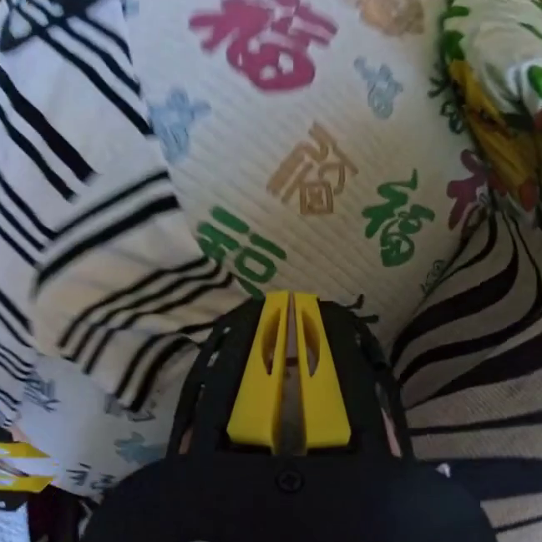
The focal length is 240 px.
For the surface at 252,504 versus the surface at 316,424, closer to the camera is the surface at 252,504.
The straight-line distance between the surface at 377,473 and the surface at 316,424 is 2 centimeters.
From the look of it, the surface at 345,422 is 5 centimeters from the camera.
The vector from the surface at 328,479 to the surface at 345,422 has a length of 2 centimeters.
The surface at 326,465 has a depth from the camera of 4 centimeters.
The 3D distance between the surface at 326,465 and the surface at 252,504 comes to 2 centimeters.
